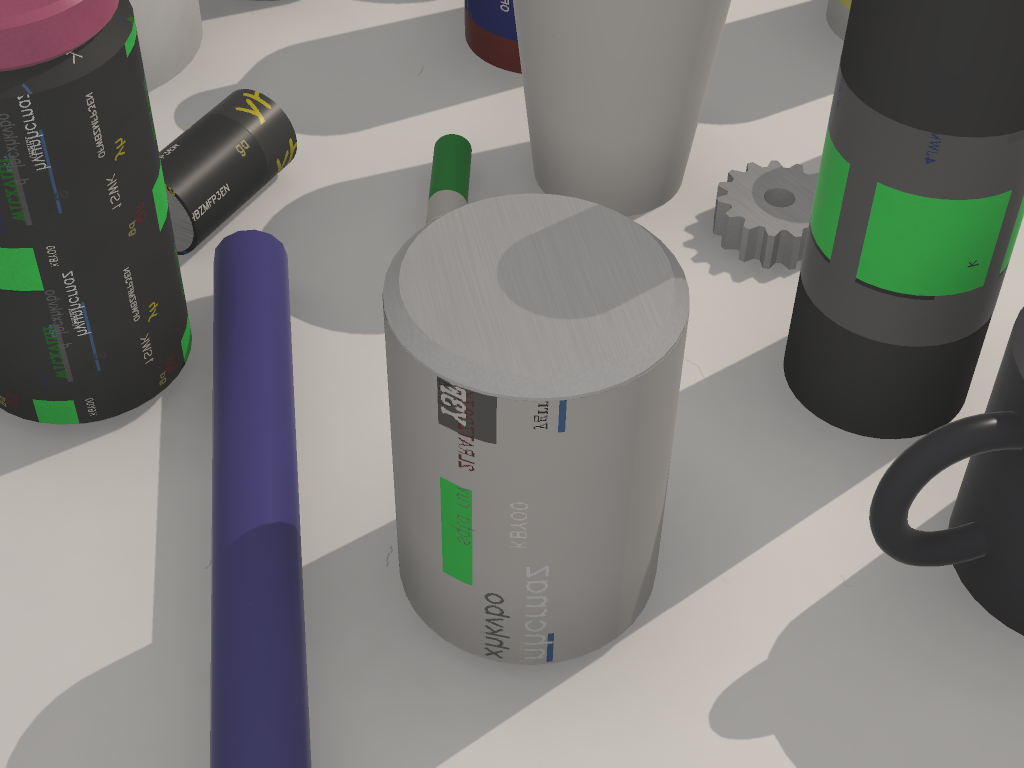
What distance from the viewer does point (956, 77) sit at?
388 millimetres

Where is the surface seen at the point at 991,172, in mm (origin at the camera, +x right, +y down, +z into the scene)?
(129, -57, 409)

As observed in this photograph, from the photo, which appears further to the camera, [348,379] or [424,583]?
[348,379]

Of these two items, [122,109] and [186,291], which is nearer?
[122,109]

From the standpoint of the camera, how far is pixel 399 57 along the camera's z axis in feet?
2.079

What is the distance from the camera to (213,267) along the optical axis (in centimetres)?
53.6

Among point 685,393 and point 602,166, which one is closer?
point 685,393

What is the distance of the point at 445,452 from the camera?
1.192 feet

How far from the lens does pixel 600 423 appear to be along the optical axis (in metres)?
0.351

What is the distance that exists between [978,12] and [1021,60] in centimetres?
1.7

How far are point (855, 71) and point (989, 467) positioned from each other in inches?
4.45

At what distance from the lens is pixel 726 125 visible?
602 millimetres

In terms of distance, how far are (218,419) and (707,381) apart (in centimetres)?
15.8

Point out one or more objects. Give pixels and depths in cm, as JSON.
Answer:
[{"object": "can", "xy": [532, 421], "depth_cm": 34.6}]

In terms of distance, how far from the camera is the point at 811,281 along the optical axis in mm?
463

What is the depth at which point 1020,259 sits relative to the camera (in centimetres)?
54.5

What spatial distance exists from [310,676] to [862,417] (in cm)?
18.9

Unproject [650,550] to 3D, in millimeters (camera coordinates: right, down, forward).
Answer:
(37, 45, 408)
